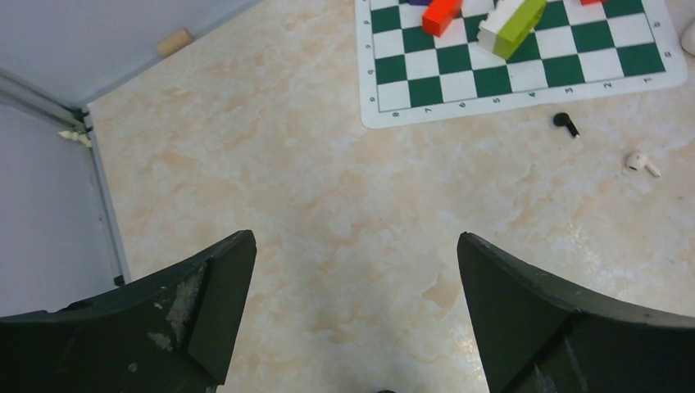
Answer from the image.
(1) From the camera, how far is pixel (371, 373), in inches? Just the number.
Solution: 13.6
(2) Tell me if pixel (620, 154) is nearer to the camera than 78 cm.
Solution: yes
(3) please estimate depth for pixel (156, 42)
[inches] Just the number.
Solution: 20.5
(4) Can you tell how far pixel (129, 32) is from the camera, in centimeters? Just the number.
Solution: 49.1
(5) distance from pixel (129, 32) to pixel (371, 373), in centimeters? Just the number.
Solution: 54.2
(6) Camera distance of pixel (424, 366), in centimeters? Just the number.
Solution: 33.8
